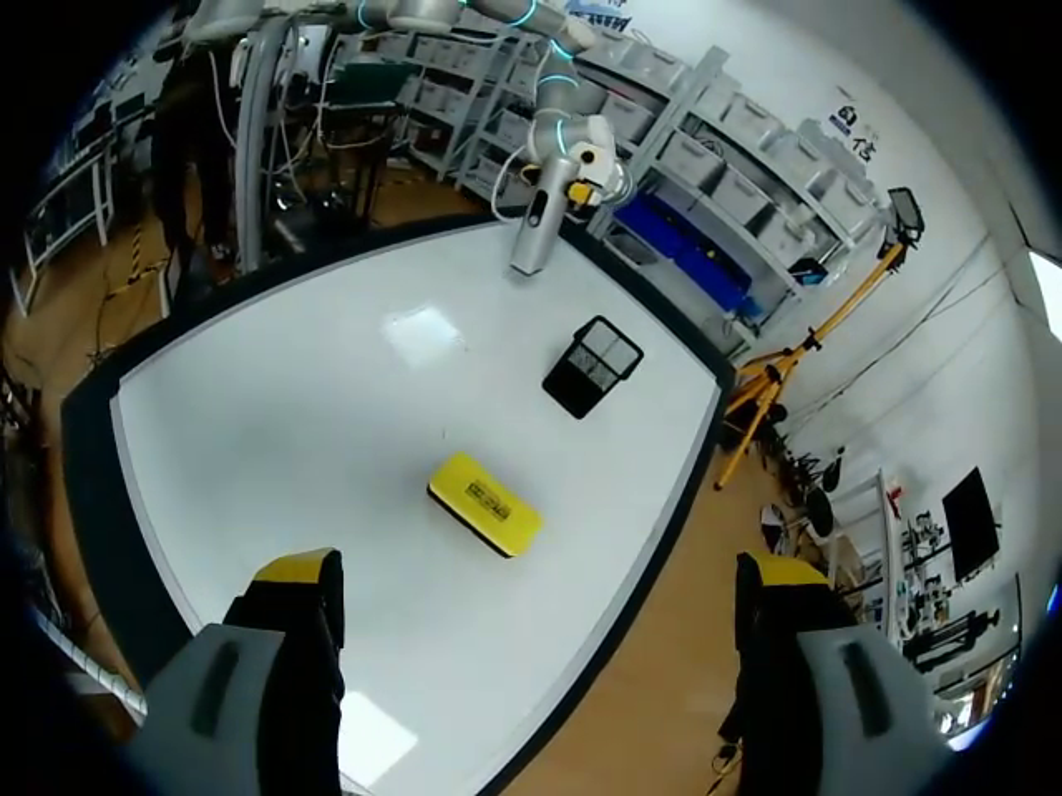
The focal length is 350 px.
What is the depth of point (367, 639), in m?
0.219
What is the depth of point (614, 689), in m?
0.924
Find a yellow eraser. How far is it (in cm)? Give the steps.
Pixel: (467, 490)
Edge pixels: (440, 468), (530, 542)
Size in the image = sqrt((530 - 440)^2 + (542 - 468)^2) = 117 px
Physical size ≈ 10.8 cm
Distance = focal length * physical size / size in the image = 350 * 10.8 / 117 = 32.3 cm
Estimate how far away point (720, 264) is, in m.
1.656
